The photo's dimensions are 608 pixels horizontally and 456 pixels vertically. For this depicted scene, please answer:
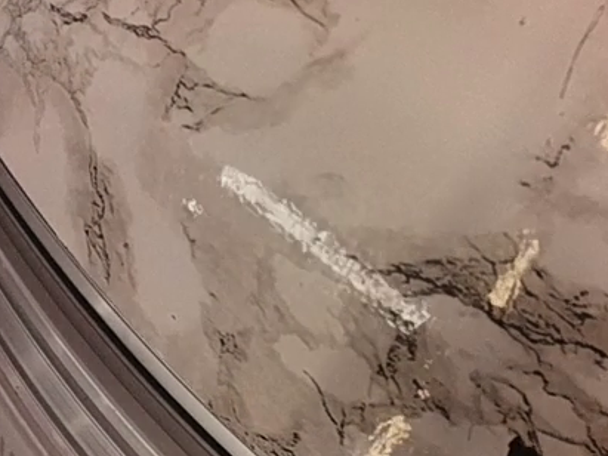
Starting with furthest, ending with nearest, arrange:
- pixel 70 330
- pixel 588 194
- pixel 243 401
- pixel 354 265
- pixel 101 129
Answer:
pixel 70 330
pixel 101 129
pixel 243 401
pixel 354 265
pixel 588 194

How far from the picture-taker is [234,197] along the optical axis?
0.136 metres

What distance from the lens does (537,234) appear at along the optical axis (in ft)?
0.321

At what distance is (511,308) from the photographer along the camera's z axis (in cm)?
10.2

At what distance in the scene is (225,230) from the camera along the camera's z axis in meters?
0.138

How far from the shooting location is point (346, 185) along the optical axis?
119 millimetres

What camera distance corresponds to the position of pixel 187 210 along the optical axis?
0.475ft

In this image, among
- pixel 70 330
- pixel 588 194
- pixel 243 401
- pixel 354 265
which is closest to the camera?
pixel 588 194

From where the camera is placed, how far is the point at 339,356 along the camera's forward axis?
0.123 metres

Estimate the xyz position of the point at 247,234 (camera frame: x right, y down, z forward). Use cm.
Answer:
(-1.5, 0.2, 13.4)

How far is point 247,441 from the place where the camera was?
5.53 inches

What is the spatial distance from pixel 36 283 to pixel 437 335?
0.544 feet

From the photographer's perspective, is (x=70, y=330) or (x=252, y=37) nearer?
(x=252, y=37)

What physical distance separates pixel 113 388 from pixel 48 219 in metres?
0.069

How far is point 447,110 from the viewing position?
0.346ft

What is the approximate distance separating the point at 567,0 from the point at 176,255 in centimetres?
12.2

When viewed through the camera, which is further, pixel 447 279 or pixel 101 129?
pixel 101 129

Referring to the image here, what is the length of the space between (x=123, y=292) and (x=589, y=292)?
0.137m

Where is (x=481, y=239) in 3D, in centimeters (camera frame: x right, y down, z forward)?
(3.8, 0.2, 10.4)

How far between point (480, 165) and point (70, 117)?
0.144 meters

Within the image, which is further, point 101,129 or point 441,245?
point 101,129

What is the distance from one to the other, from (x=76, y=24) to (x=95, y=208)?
70 millimetres

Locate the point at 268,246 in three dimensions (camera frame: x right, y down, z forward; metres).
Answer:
(-0.009, 0.005, 0.131)
